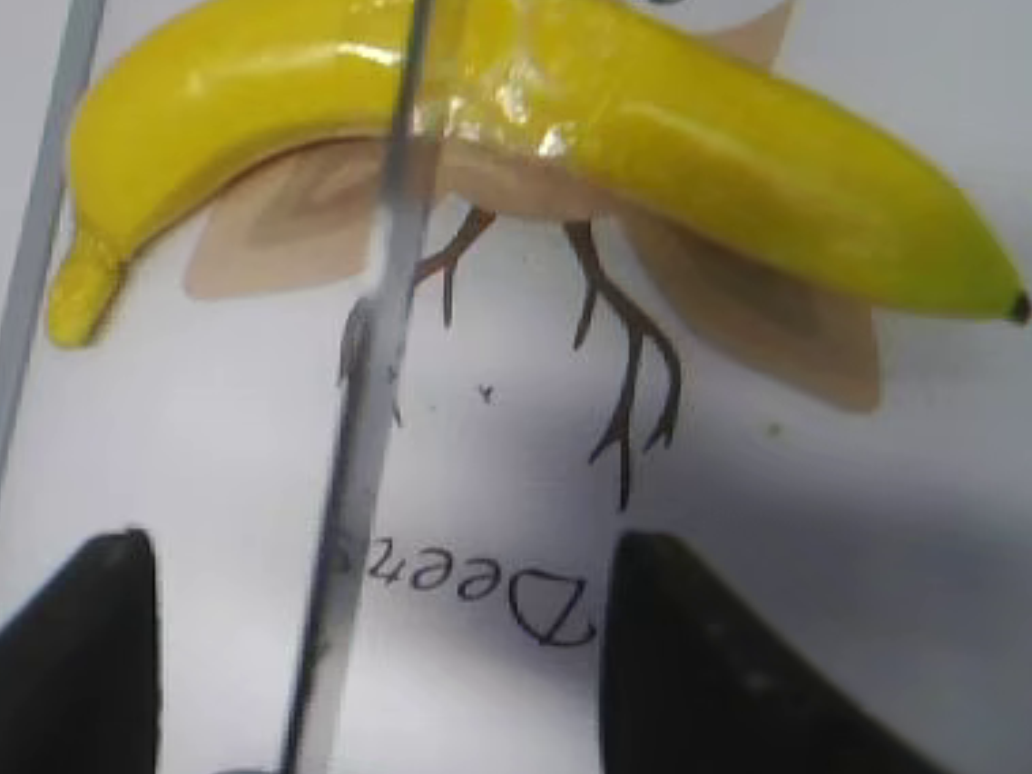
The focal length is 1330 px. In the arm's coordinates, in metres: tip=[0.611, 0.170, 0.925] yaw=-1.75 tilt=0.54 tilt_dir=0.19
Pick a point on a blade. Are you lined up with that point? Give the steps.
Blade: at (393, 350)
Going straight down, the gripper lands at: (516, 555)
Offset right in the picture ≈ -0.023 m
Offset up in the picture ≈ 0.037 m
Picture right, in the arm's axes = (cos(yaw), sin(yaw)) = (cos(-1.75), sin(-1.75)) = (-0.178, -0.984)
Picture up, in the arm's axes = (-sin(yaw), cos(yaw)) = (0.984, -0.178)
Move = offset right × picture right + offset up × picture up = -0.023 × (-0.178, -0.984) + 0.037 × (0.984, -0.178) = (0.041, 0.016) m
New position = tip + move = (0.611, 0.170) + (0.041, 0.016) = (0.652, 0.186) m
Length of the move = √(0.041² + 0.016²) = 0.044 m
Lined up (within 0.02 m)? 0.044 ≥ 0.02, so no
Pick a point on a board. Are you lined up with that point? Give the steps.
Board: at (918, 459)
Going straight down, the gripper lands at: (516, 555)
Offset right in the picture ≈ 0.071 m
Offset up in the picture ≈ 0.019 m
Picture right, in the arm's axes = (cos(yaw), sin(yaw)) = (cos(-1.75), sin(-1.75)) = (-0.178, -0.984)
Picture up, in the arm's axes = (-sin(yaw), cos(yaw)) = (0.984, -0.178)
Move = offset right × picture right + offset up × picture up = 0.071 × (-0.178, -0.984) + 0.019 × (0.984, -0.178) = (0.006, -0.073) m
New position = tip + move = (0.611, 0.170) + (0.006, -0.073) = (0.617, 0.097) m
Length of the move = √(0.006² + (-0.073)²) = 0.073 m
Lined up (within 0.02 m)? 0.073 ≥ 0.02, so no
